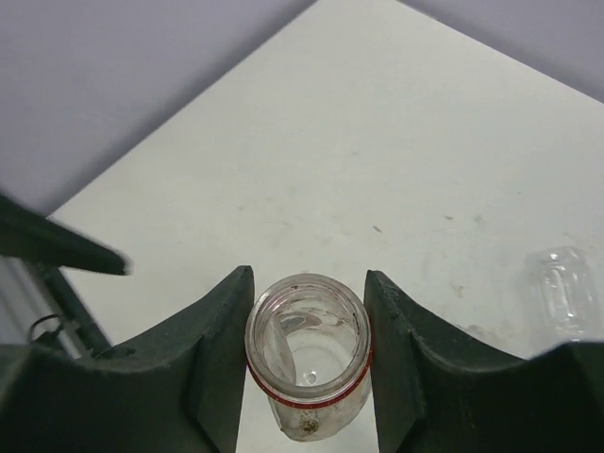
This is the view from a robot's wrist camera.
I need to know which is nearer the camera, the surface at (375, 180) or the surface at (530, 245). the surface at (530, 245)
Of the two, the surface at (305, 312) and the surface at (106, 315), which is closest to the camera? the surface at (305, 312)
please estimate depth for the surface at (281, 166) around 0.604 meters
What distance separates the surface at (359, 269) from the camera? around 0.514 meters
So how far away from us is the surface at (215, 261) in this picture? around 0.557 meters
